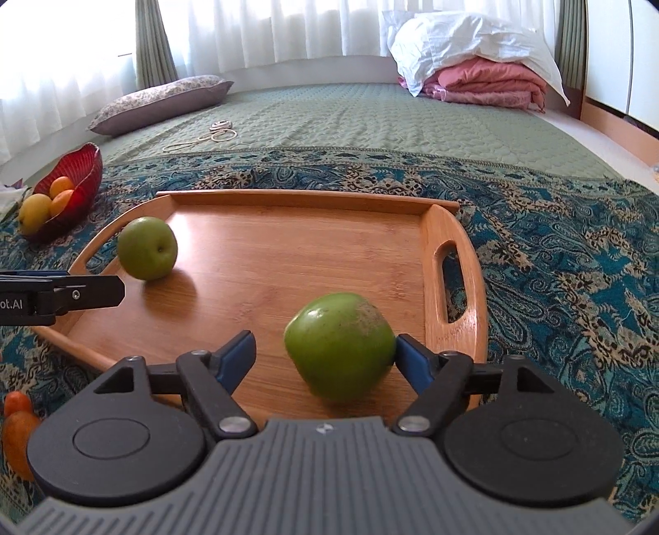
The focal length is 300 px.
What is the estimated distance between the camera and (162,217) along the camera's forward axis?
344mm

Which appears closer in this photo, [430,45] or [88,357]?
[88,357]

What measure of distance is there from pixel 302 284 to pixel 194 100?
4.024 feet

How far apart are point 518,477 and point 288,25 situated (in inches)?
66.68

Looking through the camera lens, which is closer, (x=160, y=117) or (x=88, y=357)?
(x=88, y=357)

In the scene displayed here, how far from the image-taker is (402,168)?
1.414ft

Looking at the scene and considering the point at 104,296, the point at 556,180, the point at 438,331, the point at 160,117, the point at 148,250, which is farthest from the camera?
the point at 160,117

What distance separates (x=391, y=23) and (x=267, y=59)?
65.3cm

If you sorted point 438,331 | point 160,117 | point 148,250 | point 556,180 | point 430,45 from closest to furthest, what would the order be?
point 438,331
point 148,250
point 556,180
point 430,45
point 160,117

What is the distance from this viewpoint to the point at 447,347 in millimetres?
174

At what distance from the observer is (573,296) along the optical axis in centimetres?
21.3

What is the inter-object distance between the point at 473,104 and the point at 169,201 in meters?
1.091

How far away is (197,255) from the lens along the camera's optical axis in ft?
0.932

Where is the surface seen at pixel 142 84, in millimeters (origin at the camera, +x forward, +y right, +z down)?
(1238, -988, -955)

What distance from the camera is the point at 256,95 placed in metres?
1.237

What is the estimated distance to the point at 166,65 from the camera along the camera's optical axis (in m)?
1.261

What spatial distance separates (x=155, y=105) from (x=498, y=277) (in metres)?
1.356

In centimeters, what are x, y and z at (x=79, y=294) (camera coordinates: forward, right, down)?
(12.8, -13.5, 1.8)

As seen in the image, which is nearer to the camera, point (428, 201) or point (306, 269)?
point (306, 269)

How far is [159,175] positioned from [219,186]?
0.182 metres

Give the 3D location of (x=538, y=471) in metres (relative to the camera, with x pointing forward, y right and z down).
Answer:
(0.035, 0.038, 0.037)

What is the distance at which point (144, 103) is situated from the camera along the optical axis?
3.321ft

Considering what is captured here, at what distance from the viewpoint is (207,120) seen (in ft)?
2.919
